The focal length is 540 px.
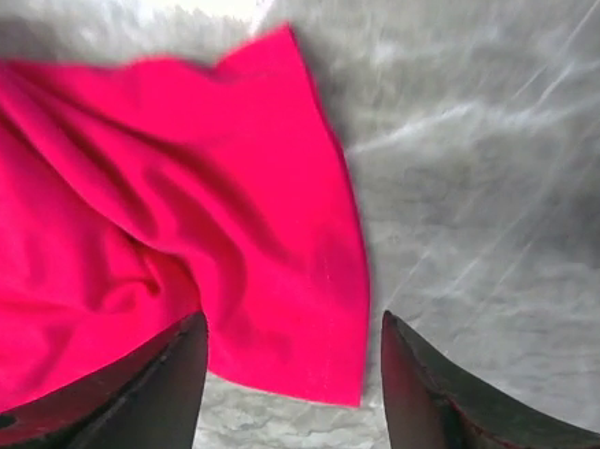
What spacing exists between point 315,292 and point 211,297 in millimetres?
40

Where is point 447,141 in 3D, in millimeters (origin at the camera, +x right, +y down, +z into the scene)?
(52, -29, 190)

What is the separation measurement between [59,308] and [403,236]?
137 millimetres

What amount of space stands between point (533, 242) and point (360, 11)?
0.339ft

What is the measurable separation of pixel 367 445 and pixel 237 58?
6.81 inches

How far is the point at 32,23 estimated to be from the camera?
194 millimetres

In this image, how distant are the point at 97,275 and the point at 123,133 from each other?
0.053 meters

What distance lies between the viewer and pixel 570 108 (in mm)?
182

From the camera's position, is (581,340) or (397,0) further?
(581,340)

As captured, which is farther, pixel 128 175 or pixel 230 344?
pixel 230 344

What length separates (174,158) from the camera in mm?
195

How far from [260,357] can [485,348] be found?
0.303 ft

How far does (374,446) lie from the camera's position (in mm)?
238

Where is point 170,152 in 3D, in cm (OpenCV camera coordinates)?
(-4.6, -2.6, 19.5)

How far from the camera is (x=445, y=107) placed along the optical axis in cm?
18.6

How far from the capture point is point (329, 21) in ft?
0.598

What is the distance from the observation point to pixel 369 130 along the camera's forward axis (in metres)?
0.192

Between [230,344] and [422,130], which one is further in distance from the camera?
[230,344]

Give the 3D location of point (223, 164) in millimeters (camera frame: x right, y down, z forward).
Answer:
(-27, -21, 197)

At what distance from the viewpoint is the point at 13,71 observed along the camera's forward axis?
18.9 cm

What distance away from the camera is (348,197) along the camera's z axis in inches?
7.78
